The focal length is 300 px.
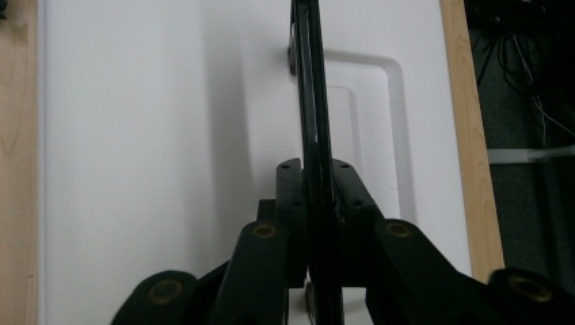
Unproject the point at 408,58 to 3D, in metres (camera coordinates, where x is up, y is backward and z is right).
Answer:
(0.111, -0.310, 0.130)

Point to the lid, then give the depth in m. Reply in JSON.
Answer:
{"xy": [136, 134], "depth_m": 0.225}

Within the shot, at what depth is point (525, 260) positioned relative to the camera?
50.77 inches

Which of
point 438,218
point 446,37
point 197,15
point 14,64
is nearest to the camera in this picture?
point 14,64

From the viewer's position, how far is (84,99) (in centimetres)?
21.5

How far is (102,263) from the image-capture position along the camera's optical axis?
211 millimetres

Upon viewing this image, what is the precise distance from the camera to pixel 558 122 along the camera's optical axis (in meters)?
1.440

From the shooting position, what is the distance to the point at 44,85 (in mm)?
207

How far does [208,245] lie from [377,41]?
0.252 metres

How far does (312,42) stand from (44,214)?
220 mm

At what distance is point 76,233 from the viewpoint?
0.680 feet

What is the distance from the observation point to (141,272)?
0.219 metres

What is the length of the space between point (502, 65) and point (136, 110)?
162.4 centimetres

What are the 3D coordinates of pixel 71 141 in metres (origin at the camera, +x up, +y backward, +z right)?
(0.016, -0.210, -0.155)

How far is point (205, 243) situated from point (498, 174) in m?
1.436

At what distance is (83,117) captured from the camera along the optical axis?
214 millimetres

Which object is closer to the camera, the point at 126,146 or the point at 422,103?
the point at 126,146

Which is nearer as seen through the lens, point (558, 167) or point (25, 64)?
point (25, 64)
